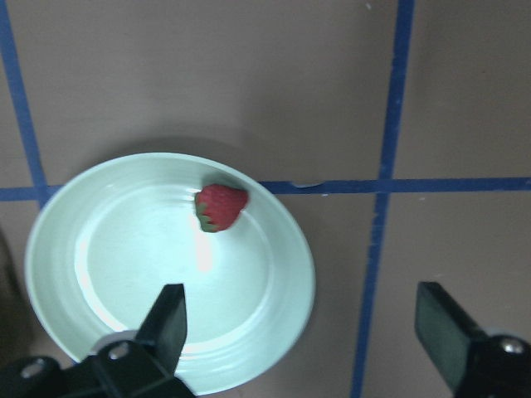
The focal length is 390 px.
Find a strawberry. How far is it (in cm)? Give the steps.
Position in the image: (220, 203)
Edge pixels: (196, 208), (243, 208)
Size in the image = 243 - 196 = 47 px
Physical size ~ 3.0 cm
Distance from the camera = focal length * physical size / size in the image = 390 * 3.0 / 47 = 24.9 cm
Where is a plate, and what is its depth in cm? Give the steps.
Position in the image: (119, 235)
Edge pixels: (32, 229), (311, 307)
Size in the image = sqrt((311 - 32)**2 + (307 - 229)**2) = 290 px
Physical size ~ 19.4 cm
Distance from the camera = focal length * physical size / size in the image = 390 * 19.4 / 290 = 26.1 cm
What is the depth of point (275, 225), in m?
0.265
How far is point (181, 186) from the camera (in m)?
0.259
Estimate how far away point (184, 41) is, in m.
0.233
